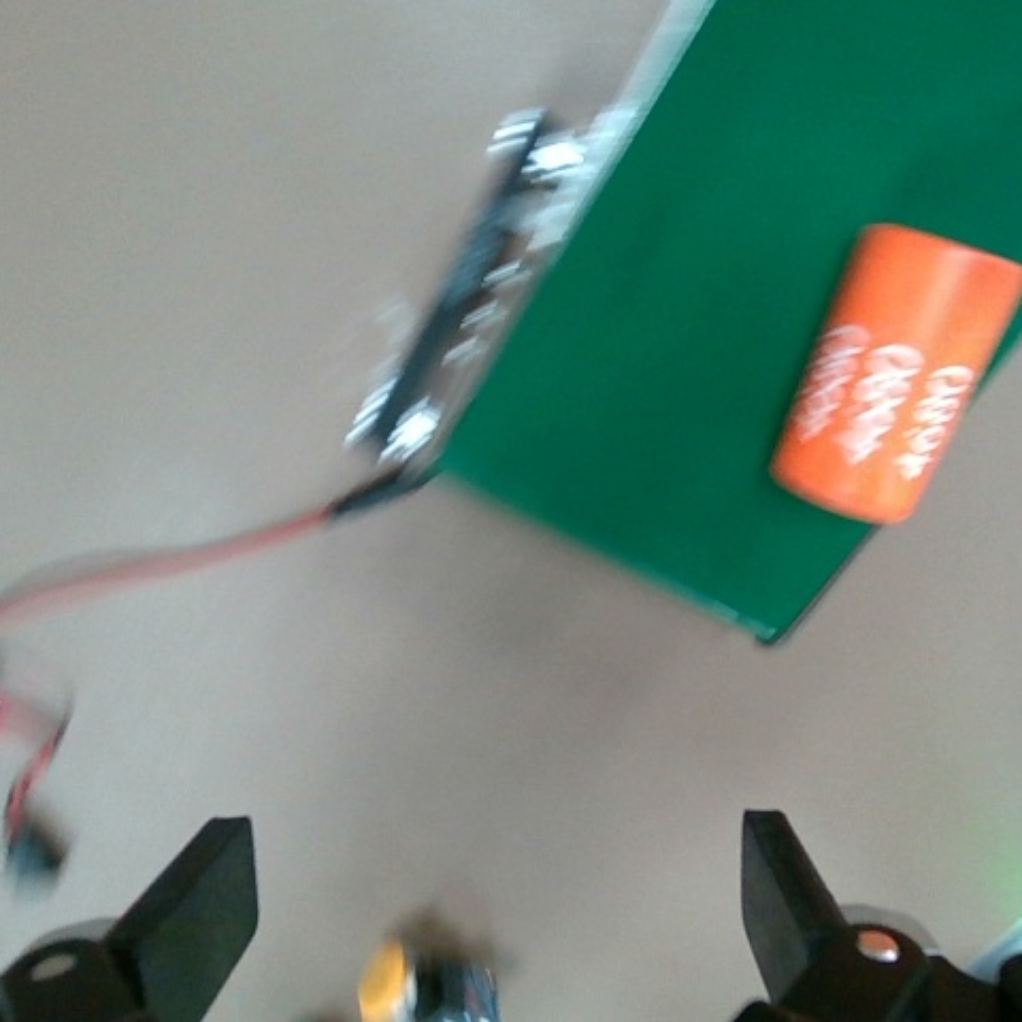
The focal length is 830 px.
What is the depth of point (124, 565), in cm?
37.1
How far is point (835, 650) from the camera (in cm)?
40.9
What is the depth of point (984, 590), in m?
0.397
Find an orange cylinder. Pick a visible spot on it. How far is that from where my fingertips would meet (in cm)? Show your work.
Where the fingertips would meet: pixel (504, 832), depth ≈ 16.4 cm
Orange cylinder: pixel (925, 303), depth ≈ 24.0 cm
Ahead = object depth - fingertip depth = 24.0 - 16.4 = 7.6 cm
Right of the fingertips ≈ 11.8 cm
Down from the fingertips ≈ -12.6 cm
Total distance = √(ahead² + right² + down²) = √(7.6² + 11.8² + (-12.6)²) = 18.9 cm
